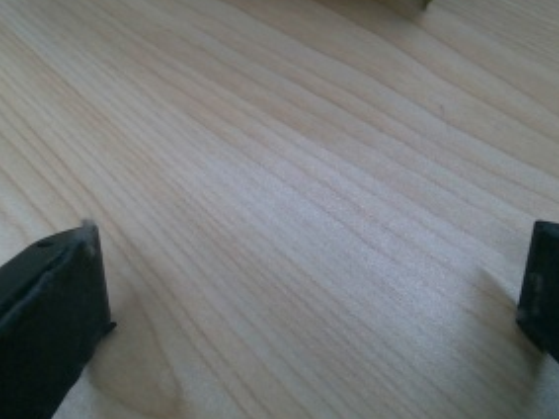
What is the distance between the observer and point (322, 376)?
0.093m

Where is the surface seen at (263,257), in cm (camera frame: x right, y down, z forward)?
(-0.4, 1.2, 10.4)

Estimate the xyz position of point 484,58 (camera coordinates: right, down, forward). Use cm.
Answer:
(6.5, -4.8, 13.6)

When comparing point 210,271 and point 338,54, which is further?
point 338,54

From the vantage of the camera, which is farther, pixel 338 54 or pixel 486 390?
pixel 338 54

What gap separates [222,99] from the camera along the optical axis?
0.127 meters

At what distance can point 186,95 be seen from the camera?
5.01 inches

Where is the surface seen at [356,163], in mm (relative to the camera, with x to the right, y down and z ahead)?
(21, -13, 117)

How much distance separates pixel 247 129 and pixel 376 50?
5.1 cm

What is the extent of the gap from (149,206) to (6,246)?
0.117 ft

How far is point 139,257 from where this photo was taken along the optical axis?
104 millimetres

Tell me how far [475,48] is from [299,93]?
6.0cm

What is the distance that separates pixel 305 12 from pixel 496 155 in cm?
7.7

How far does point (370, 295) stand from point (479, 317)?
25mm

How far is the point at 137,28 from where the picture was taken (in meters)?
0.140

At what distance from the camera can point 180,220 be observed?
109 mm

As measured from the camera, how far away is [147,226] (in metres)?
0.108

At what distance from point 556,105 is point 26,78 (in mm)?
160

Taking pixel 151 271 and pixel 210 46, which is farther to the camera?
pixel 210 46

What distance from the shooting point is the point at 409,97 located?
12.8 centimetres

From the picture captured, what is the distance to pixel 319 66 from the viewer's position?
5.23 inches
